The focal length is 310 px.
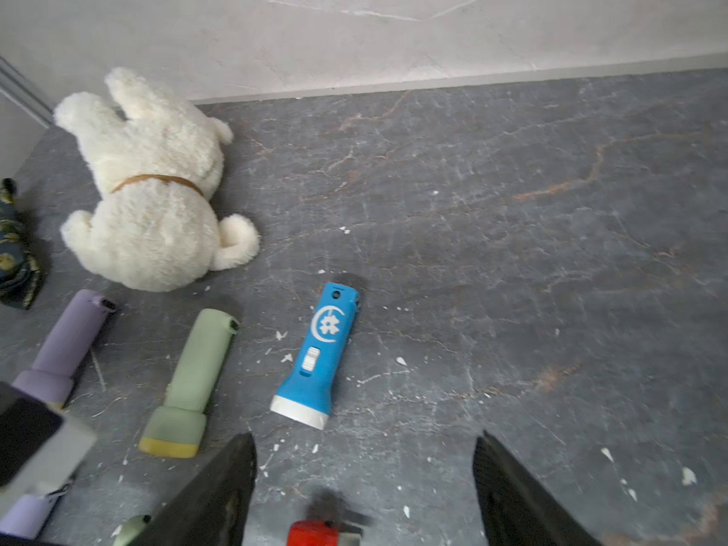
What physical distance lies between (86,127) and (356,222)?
0.291 metres

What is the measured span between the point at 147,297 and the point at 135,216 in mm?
120

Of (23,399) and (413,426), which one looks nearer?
(23,399)

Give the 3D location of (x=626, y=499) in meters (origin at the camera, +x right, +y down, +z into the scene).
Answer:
(0.181, 0.145, 0.207)

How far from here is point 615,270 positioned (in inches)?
10.49

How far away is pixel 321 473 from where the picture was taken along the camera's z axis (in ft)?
0.833

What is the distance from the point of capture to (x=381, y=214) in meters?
0.341

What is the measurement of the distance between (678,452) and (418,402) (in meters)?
0.182

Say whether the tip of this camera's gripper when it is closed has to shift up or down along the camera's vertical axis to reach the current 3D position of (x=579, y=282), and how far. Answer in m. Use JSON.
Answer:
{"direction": "up", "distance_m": 0.043}

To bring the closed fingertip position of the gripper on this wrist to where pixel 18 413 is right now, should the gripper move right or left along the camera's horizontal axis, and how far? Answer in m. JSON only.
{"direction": "left", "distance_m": 0.166}

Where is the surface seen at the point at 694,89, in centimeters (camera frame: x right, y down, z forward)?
(35.1, -18.2, 32.1)

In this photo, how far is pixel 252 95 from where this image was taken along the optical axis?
504 millimetres

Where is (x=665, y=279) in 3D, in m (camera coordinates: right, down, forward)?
(0.256, 0.005, 0.255)

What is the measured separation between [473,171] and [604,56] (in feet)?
0.723

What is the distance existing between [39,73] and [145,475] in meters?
0.693

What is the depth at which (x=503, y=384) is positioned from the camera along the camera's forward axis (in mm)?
250

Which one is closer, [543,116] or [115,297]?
[543,116]

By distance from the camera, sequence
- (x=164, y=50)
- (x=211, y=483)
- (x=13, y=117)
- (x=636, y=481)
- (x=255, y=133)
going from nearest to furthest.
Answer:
(x=211, y=483) → (x=636, y=481) → (x=255, y=133) → (x=164, y=50) → (x=13, y=117)

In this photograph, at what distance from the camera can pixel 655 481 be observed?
208mm

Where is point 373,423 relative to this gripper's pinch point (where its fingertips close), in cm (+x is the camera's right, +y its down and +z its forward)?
(0.6, 6.9, 16.5)

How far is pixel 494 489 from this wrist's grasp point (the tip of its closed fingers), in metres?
0.036

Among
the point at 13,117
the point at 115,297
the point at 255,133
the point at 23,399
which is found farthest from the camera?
the point at 13,117

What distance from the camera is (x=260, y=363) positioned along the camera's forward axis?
0.995 ft

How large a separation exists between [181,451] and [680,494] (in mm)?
368

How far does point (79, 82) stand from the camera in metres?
0.557

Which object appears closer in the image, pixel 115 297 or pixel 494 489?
pixel 494 489

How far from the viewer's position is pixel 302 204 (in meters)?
0.371
